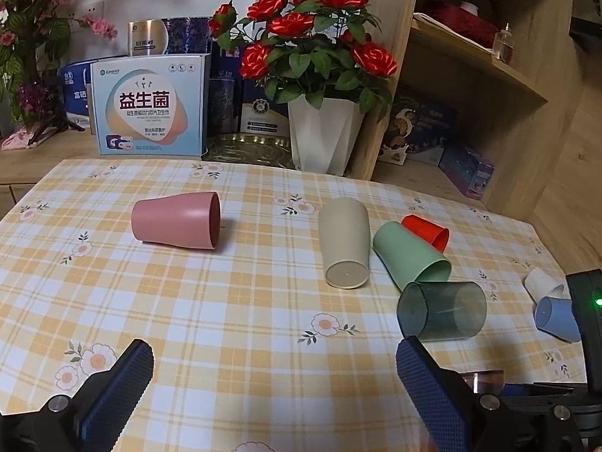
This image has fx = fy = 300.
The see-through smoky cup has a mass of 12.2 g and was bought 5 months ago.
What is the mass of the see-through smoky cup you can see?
The see-through smoky cup has a mass of 12.2 g.
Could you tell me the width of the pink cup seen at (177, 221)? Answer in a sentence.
That'd be about 64 mm.
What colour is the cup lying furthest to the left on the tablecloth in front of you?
Dusty pink
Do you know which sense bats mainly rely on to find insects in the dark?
Most insect-eating bats rely on hearing, listening for the echoes of their own calls.
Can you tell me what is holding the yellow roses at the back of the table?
The roses are red, not yellow, and they are in a white vase.
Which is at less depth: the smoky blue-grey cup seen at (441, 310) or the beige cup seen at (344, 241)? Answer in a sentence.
It looks like the smoky blue-grey cup is nearer.
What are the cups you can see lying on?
A checked, flowery tablecloth
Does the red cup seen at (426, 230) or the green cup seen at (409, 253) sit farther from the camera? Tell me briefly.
The red cup.
